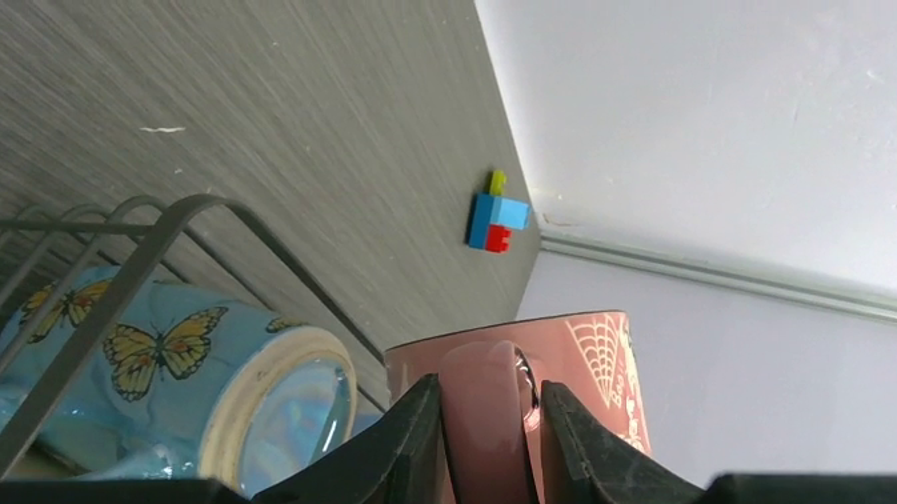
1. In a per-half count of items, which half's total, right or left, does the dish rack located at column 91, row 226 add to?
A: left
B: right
A: left
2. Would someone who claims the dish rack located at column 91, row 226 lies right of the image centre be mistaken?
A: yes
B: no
A: yes
